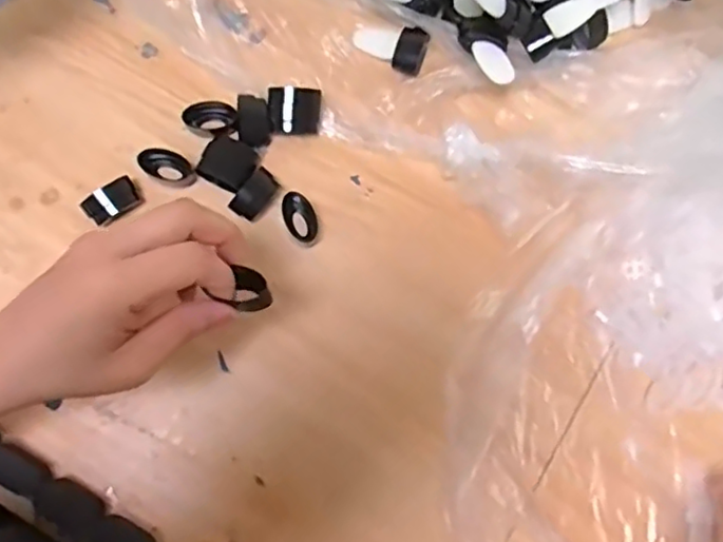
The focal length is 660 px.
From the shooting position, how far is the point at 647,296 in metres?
0.414

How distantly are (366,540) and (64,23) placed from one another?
1.290 ft

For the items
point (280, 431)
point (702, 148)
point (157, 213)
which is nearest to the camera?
point (157, 213)

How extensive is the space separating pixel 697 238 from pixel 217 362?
316mm

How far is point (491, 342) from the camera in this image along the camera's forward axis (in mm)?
406

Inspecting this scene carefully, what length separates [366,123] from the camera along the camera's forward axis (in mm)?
448

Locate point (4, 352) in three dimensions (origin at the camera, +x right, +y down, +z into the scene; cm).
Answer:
(-15.9, 3.6, 29.3)

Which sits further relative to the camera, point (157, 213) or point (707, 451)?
point (707, 451)

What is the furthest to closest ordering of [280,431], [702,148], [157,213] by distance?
[280,431] > [702,148] > [157,213]

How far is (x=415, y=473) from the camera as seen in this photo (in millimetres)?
392

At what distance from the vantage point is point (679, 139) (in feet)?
1.229

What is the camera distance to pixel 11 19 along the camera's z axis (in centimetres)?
45.0

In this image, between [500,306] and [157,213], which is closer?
[157,213]

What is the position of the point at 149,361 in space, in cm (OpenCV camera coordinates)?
(-9.9, 4.2, 30.8)

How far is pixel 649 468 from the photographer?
413mm

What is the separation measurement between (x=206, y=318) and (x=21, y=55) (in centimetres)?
25.9

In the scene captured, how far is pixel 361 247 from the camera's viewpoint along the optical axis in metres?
0.432

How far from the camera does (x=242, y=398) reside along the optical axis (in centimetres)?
40.7

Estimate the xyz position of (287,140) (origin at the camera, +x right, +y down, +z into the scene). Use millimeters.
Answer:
(-49, -87, 444)

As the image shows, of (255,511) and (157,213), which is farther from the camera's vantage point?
(255,511)

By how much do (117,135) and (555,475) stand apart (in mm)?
352

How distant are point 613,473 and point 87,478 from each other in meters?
0.320

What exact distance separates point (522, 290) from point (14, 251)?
32.1 cm
